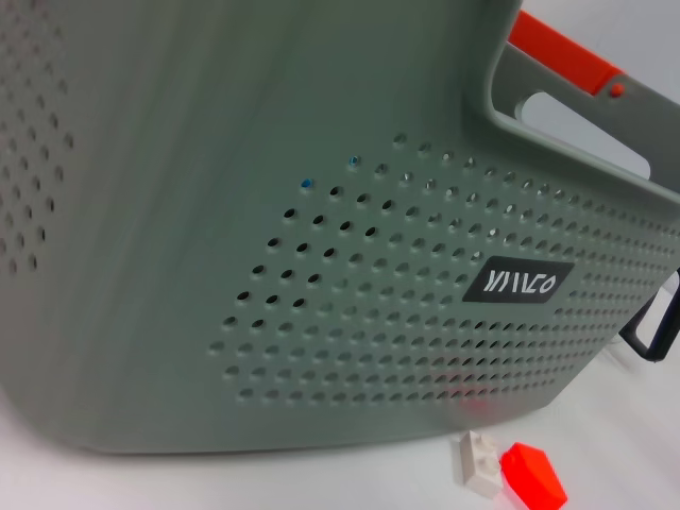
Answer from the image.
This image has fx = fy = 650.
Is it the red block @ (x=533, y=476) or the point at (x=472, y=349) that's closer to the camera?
The point at (x=472, y=349)
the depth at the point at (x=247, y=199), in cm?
16.8 cm
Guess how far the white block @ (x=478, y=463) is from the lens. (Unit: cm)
31.1 cm
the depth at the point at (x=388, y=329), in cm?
23.2 cm
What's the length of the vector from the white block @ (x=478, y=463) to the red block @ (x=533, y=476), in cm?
3.1 cm
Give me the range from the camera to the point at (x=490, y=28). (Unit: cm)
16.1 cm
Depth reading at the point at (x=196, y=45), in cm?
14.4 cm
